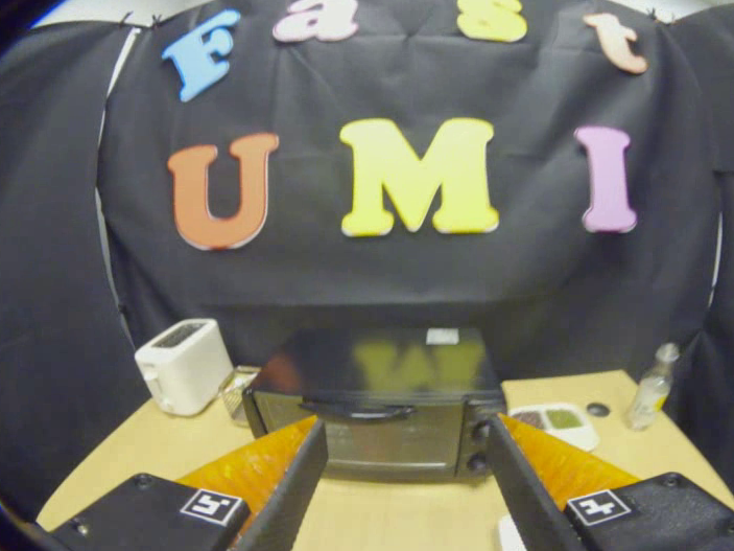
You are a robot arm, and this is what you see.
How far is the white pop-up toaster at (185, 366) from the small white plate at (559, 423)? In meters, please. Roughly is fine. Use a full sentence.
The white pop-up toaster at (185, 366) and the small white plate at (559, 423) sit about 0.73 meters from each other.
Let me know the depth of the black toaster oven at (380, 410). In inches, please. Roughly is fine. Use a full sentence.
Seen from the camera, the black toaster oven at (380, 410) lies at a depth of 14 inches.
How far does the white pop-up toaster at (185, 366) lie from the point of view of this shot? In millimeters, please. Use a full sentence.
The camera is separated from the white pop-up toaster at (185, 366) by 585 millimeters.
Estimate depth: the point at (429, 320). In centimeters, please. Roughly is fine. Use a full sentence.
The range from the camera to the point at (429, 320) is 77 centimeters.
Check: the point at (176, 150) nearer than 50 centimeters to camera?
no
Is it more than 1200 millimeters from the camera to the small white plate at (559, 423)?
no
